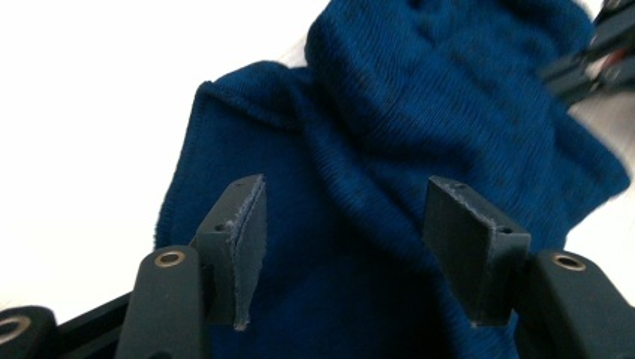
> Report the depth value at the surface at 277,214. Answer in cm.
19 cm
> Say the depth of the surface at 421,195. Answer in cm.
17 cm
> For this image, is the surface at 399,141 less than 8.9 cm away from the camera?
No
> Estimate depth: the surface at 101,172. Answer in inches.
7 in
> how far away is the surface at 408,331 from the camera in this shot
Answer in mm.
174 mm
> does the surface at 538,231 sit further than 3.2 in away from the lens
Yes
